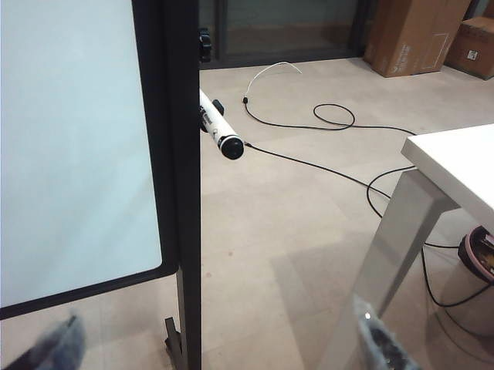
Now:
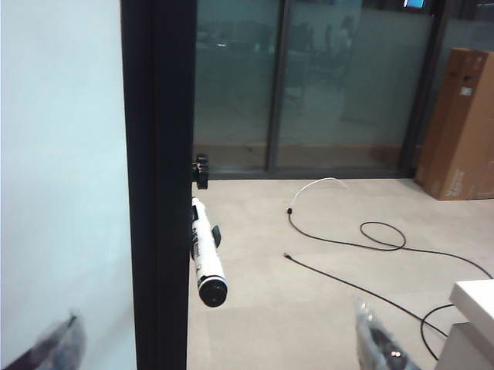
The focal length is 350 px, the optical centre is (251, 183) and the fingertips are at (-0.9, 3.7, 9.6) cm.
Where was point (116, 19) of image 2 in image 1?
out of view
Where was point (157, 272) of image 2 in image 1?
[174, 142]
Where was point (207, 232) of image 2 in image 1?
[210, 105]
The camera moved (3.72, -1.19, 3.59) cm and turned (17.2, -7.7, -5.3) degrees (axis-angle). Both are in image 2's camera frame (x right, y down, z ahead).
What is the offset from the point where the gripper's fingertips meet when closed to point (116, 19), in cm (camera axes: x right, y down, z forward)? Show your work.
Same point in image 1: out of view, so can't triangulate
Estimated depth: about 17.4 cm
Right of the camera = (x - centre x) * depth / focal length = (116 - 251) * 17.4 / 350 = -6.7 cm
Down from the camera = (y - centre y) * depth / focal length = (19 - 183) * 17.4 / 350 = -8.2 cm
From the fingertips = (right, down, depth) - fingertips = (-6.7, -8.2, 17.4) - (-0.9, 3.7, 9.6) = (-5.8, -11.9, 7.8) cm
Between the fingers? no
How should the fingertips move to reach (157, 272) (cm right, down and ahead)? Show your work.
Same point in image 1: (174, 142)
Lens distortion: small
With the camera's turn undone = (174, 142) rotated by (-17.2, 7.7, 5.3) degrees = (221, 243)
Disparity in x = 221 - 157 = 64 px
Pixels from centre = 221 - 251 = -30 px
Depth = (focal length * move right - pixels from centre * move ahead) / disparity = (350 * 3.72 - (-30) * 3.59) / 64 = (1302 - (-107.7)) / 64 = 1409.7 / 64 = 22.0 cm
Right of the camera = (x - centre x) * depth / focal length = (157 - 251) * 22.0 / 350 = -5.9 cm
Down from the camera = (y - centre y) * depth / focal length = (272 - 183) * 22.0 / 350 = 5.6 cm
From the fingertips = (right, down, depth) - fingertips = (-5.9, 5.6, 22.0) - (-0.9, 3.7, 9.6) = (-5.0, 1.9, 12.4) cm
Between the fingers? no
